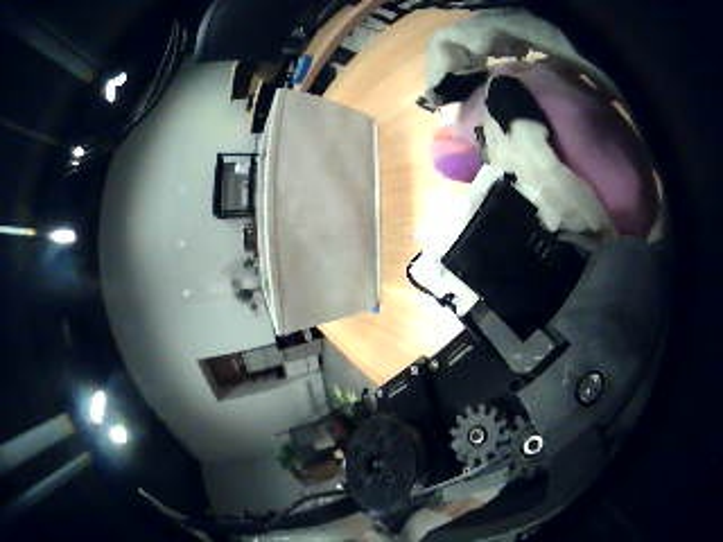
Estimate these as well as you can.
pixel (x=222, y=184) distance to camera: 1.84 metres
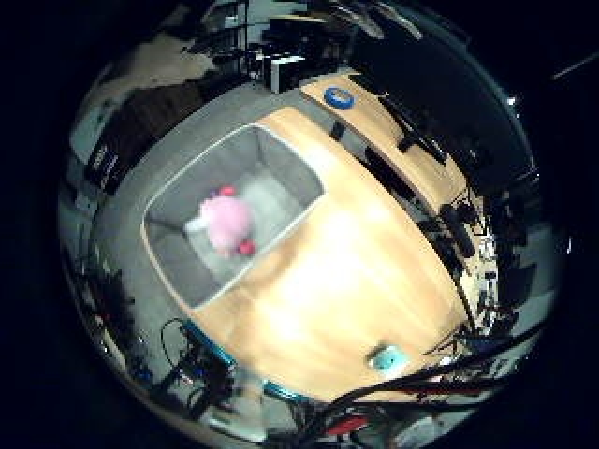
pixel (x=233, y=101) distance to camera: 1.39 metres
